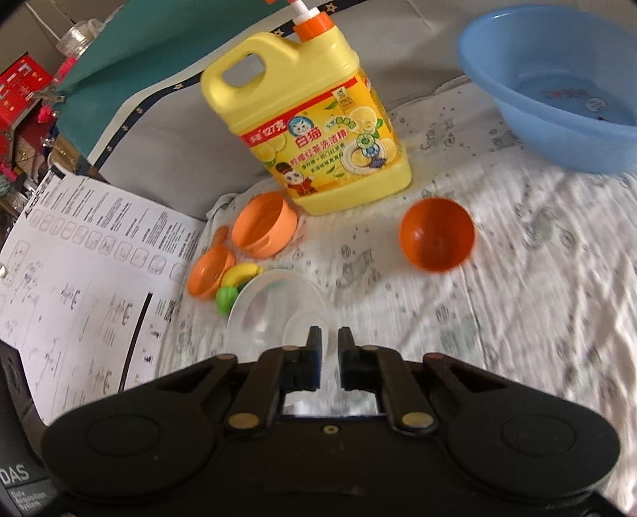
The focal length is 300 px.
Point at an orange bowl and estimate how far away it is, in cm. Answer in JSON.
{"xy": [436, 228], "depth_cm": 25.3}
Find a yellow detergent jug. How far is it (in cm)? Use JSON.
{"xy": [313, 117], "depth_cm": 25.3}
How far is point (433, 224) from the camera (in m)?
0.253
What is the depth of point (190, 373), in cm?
8.0
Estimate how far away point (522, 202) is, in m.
0.237
